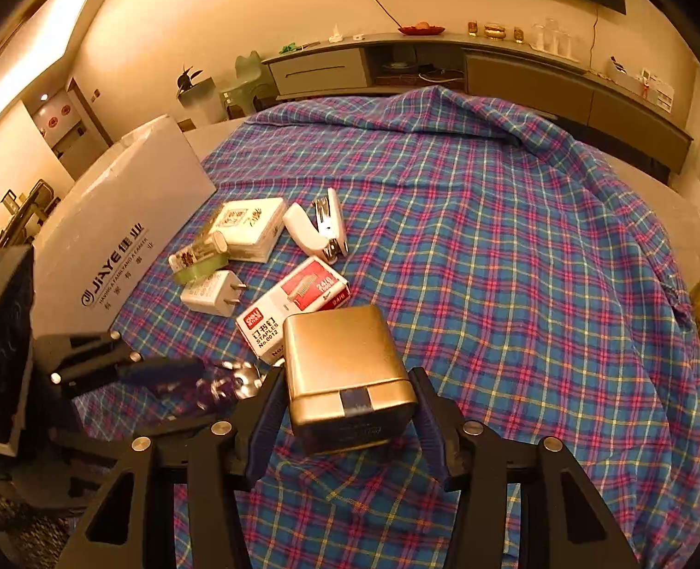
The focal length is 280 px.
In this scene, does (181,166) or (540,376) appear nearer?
(540,376)

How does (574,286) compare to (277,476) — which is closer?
(277,476)

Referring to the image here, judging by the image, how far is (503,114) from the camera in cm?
21.7

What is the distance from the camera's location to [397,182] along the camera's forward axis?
23.7cm

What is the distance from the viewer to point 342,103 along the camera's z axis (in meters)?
0.36

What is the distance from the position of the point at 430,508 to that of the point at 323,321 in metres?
0.10

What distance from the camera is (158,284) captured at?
0.24 m

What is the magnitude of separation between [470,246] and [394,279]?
0.196 ft

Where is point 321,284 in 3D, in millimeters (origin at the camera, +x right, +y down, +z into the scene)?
(-17, 0, 172)

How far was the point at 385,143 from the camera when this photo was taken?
0.28 meters

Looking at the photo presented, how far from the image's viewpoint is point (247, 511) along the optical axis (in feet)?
0.37

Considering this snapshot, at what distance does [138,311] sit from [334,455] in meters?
0.24

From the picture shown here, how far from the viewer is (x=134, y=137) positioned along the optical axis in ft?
0.93

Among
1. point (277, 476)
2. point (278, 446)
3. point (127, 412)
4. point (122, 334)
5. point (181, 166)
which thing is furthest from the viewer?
point (181, 166)

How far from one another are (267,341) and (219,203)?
0.21 meters

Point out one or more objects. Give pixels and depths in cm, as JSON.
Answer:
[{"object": "gold tin", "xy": [342, 352], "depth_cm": 10.5}]

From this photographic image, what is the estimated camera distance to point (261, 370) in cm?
16.6

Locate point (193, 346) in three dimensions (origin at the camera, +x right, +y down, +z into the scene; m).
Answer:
(-0.119, 0.045, 0.189)
